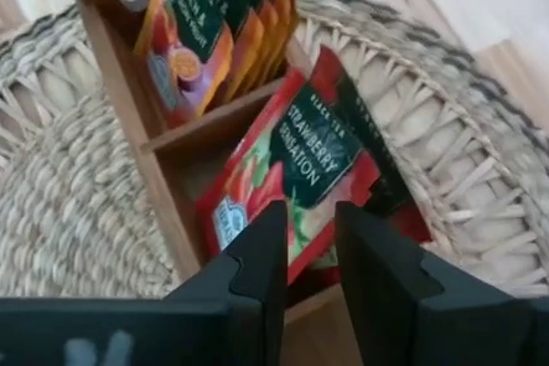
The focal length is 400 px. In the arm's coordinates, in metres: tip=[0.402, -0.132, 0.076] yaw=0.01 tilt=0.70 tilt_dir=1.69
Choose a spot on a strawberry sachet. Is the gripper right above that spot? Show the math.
Strawberry sachet: pixel (290, 173)
Where the gripper would land: (310, 219)
Gap right in the picture ≈ -0.006 m
Gap up in the picture ≈ 0.015 m
Picture right, in the arm's axes = (cos(yaw), sin(yaw)) = (cos(0.01), sin(0.01)) = (1.000, 0.010)
Picture up, in the arm's axes = (-sin(yaw), cos(yaw)) = (-0.010, 1.000)
Move = gap right × picture right + gap up × picture up = -0.006 × (1.000, 0.010) + 0.015 × (-0.010, 1.000) = (-0.006, 0.015) m
Target = tip + move = (0.402, -0.132) + (-0.006, 0.015) = (0.396, -0.117) m
Distance to move = √((-0.006)² + 0.015²) = 0.016 m
Lined up (within 0.02 m)? 0.016 < 0.02, so yes
